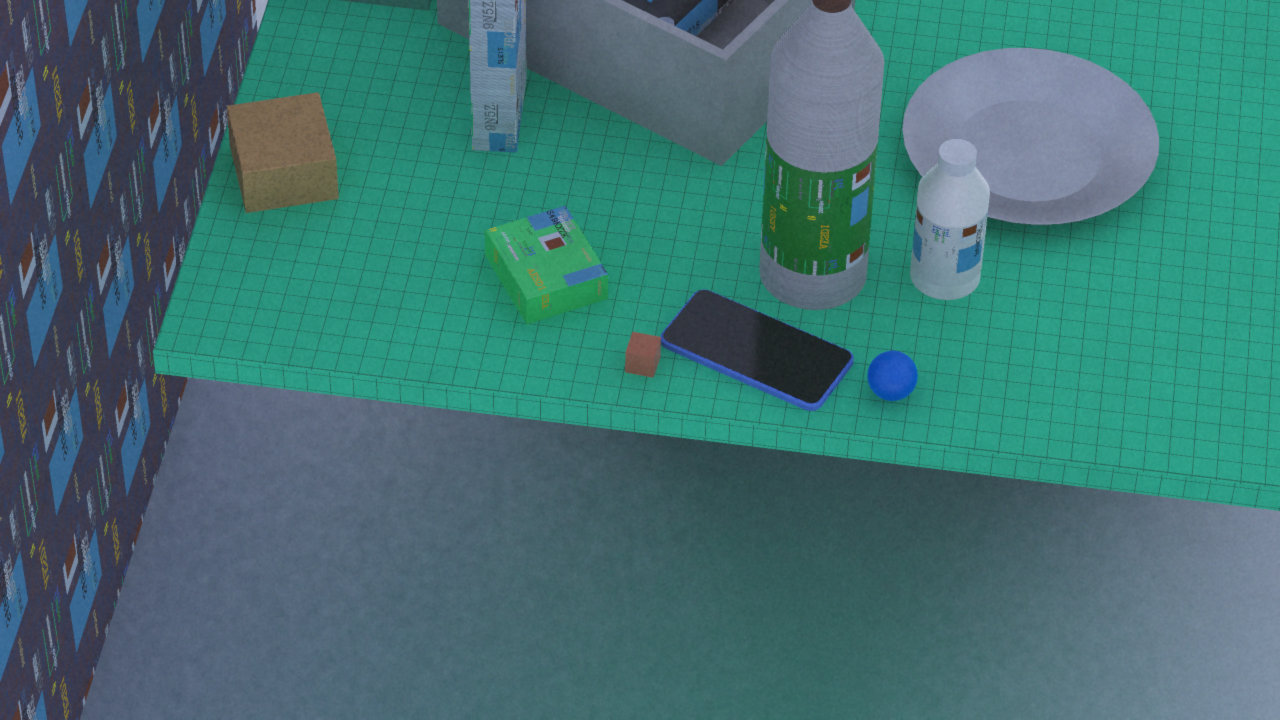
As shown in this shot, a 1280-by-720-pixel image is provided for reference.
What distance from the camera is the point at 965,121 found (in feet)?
10.675

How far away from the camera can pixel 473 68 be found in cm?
315.8

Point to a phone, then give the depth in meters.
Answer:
[757,349], 3.063 meters

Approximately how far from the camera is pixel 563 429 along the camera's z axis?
161.08 inches

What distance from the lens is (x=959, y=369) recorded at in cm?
306.3

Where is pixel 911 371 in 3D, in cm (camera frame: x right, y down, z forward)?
(21.3, 0.9, 301.6)

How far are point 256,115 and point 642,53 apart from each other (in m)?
0.325

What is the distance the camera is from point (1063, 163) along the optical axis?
3221mm

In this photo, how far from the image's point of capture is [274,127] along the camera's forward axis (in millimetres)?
3174

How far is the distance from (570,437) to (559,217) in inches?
38.34

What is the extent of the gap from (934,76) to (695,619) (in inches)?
33.36

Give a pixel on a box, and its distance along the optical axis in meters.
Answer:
[546,264], 3.094 meters

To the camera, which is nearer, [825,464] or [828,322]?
[828,322]

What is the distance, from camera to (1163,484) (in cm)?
300.1

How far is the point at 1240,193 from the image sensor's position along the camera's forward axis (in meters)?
3.205

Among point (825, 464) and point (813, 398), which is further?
point (825, 464)

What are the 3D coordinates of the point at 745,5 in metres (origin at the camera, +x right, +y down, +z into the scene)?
(0.092, -0.310, 3.352)

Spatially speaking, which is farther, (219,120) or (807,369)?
(219,120)

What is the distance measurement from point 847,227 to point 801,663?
93.0 cm
